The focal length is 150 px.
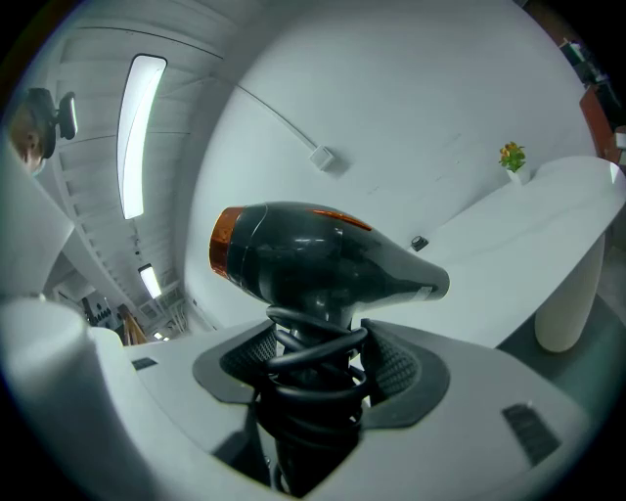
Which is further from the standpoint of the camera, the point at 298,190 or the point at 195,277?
the point at 195,277

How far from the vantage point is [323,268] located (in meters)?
0.090

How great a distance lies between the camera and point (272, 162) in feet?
2.292

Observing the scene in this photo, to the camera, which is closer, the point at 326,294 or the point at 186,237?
the point at 326,294

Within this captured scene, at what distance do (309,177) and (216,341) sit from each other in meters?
0.707

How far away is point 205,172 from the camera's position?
0.930 meters

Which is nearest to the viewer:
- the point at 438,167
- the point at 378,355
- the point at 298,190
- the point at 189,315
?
the point at 378,355

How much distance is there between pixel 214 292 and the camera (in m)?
1.691

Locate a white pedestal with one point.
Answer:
(568, 293)

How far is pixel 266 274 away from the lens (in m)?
0.093

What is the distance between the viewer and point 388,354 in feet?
0.223

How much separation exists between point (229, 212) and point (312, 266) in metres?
0.073

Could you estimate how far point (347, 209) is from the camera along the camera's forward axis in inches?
25.38

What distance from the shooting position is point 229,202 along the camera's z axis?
36.79 inches

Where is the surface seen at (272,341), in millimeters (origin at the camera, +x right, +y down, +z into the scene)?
(-29, 65, 92)

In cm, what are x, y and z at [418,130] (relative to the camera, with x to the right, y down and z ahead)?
(39.5, -44.7, 40.2)

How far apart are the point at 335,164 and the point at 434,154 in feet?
1.340

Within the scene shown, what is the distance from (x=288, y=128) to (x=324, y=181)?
326 mm

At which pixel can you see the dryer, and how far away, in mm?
[314, 259], 88 mm
